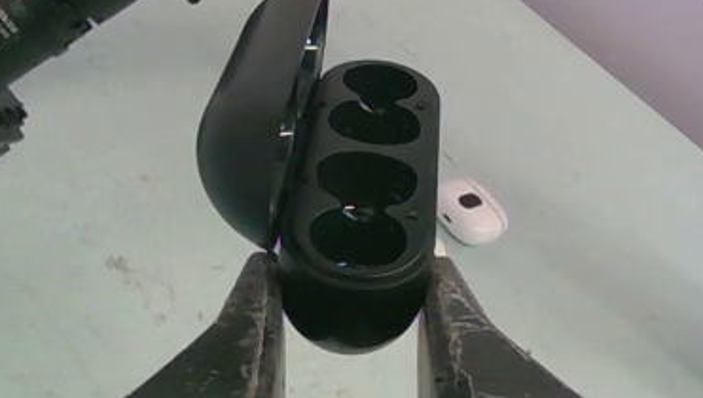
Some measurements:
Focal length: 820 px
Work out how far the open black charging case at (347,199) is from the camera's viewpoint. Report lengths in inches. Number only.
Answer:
5.3
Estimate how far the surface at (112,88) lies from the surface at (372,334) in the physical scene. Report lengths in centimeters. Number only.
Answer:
45.9
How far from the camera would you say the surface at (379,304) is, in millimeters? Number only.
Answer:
120
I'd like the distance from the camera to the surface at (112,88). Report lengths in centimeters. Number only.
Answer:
54.2
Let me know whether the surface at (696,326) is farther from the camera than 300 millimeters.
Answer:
yes
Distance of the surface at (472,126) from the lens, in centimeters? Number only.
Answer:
67.8
